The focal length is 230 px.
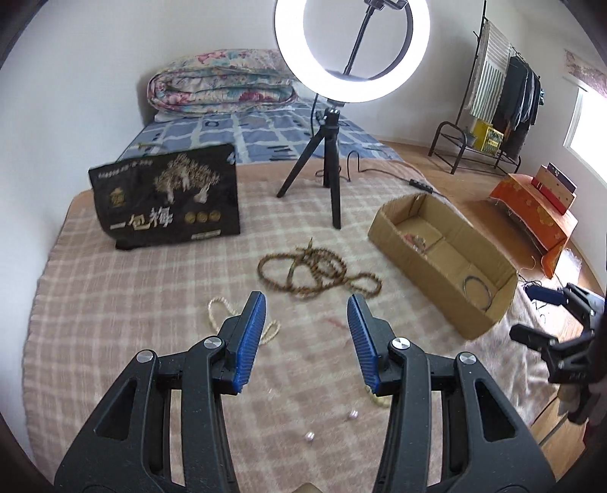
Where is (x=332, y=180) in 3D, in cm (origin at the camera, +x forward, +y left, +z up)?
(38.4, -4.9, 9.9)

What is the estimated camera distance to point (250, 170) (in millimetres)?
516

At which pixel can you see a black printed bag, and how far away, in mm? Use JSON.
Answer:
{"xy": [167, 197], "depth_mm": 292}

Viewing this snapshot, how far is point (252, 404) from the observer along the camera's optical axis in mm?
193

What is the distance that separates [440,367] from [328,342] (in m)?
0.207

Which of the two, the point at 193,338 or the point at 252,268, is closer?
the point at 193,338

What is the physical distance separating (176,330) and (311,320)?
16.7 cm

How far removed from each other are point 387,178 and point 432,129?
187.5cm

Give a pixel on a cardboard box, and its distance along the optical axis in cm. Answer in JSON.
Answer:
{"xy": [402, 242], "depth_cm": 31.3}

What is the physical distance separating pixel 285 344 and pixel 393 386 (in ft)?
0.676

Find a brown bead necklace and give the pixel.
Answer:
(319, 267)

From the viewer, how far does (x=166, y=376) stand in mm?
58

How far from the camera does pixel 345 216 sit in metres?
0.433

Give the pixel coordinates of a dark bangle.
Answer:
[476, 286]

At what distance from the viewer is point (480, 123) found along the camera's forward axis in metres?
1.500

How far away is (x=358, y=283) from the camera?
1.062ft

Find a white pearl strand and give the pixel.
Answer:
(216, 311)

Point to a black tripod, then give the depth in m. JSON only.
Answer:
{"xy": [330, 167], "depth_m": 0.376}

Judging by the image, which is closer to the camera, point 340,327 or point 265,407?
point 265,407

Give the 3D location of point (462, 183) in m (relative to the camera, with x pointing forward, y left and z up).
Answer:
(1.502, -1.254, 0.441)

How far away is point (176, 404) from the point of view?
0.172 m

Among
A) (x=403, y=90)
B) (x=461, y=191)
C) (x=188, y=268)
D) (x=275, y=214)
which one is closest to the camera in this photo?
(x=188, y=268)

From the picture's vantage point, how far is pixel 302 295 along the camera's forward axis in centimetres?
30.0
